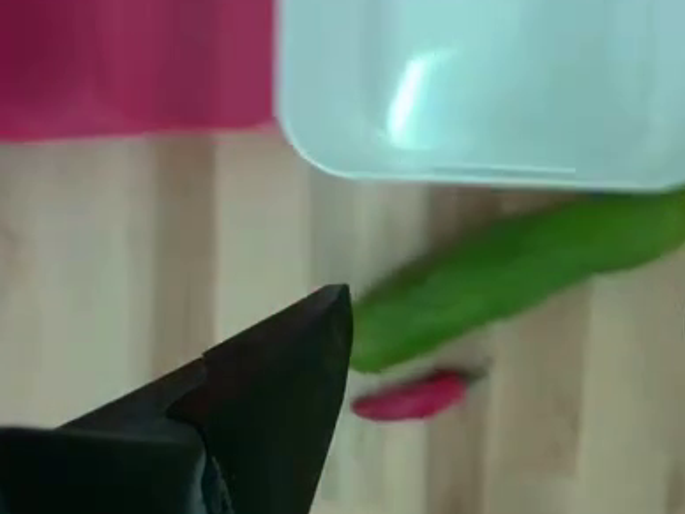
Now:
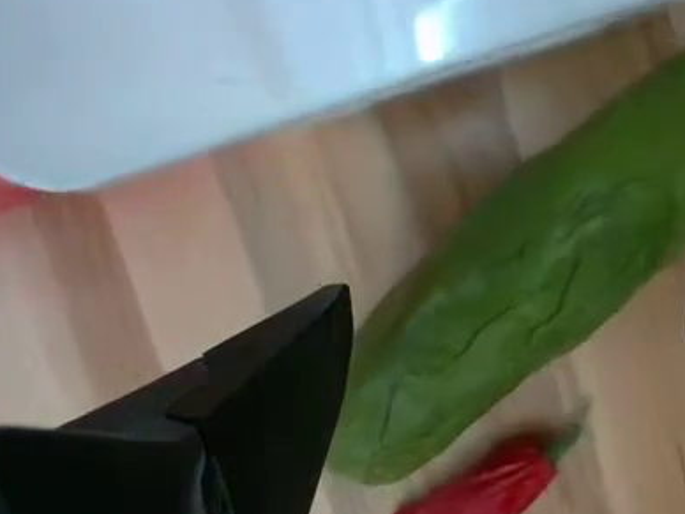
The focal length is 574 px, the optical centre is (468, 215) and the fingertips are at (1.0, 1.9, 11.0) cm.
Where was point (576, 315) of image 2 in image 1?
[513, 302]
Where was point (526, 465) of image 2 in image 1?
[447, 387]
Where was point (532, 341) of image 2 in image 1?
[489, 310]
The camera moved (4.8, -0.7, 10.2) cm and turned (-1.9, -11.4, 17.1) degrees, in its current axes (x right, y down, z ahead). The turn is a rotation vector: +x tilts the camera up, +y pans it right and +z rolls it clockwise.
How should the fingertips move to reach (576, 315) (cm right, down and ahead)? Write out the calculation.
In image 1: (513, 302)
Lens distortion: small
Corrected for the turn = (513, 302) rotated by (1.9, 11.4, -17.1) degrees = (651, 251)
Parallax in x = 651 - 576 = 75 px
Pixels from centre = 651 - 468 = 183 px
Depth = (focal length * move right - pixels from centre * move ahead) / parallax = (574 * 4.8 - 183 * 10.2) / 75 = (2755.2 - 1866.6) / 75 = 888.6 / 75 = 11.8 cm
Right of the camera = (x - centre x) * depth / focal length = (576 - 468) * 11.8 / 574 = 2.2 cm
Down from the camera = (y - centre y) * depth / focal length = (315 - 215) * 11.8 / 574 = 2.1 cm
From the fingertips = (right, down, depth) - fingertips = (2.2, 2.1, 11.8) - (1.0, 1.9, 11.0) = (1.2, 0.2, 0.8) cm
Between the fingers? maybe
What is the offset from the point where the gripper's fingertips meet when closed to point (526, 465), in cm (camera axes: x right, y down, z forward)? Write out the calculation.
In image 1: (447, 387)
Lens distortion: small
Corrected for the turn = (447, 387) rotated by (1.9, 11.4, -17.1) degrees = (610, 352)
Parallax in y = 352 - 465 = -113 px
Pixels from centre = 352 - 215 = 137 px
Depth = (focal length * move down - pixels from centre * move ahead) / parallax = (574 * (-0.7) - 137 * 10.2) / (-113) = (-401.8 - 1397.4) / (-113) = -1799.2 / (-113) = 15.9 cm
Right of the camera = (x - centre x) * depth / focal length = (526 - 468) * 15.9 / 574 = 1.6 cm
Down from the camera = (y - centre y) * depth / focal length = (465 - 215) * 15.9 / 574 = 6.9 cm
From the fingertips = (right, down, depth) - fingertips = (1.6, 6.9, 15.9) - (1.0, 1.9, 11.0) = (0.6, 5.0, 4.9) cm
Between the fingers? no
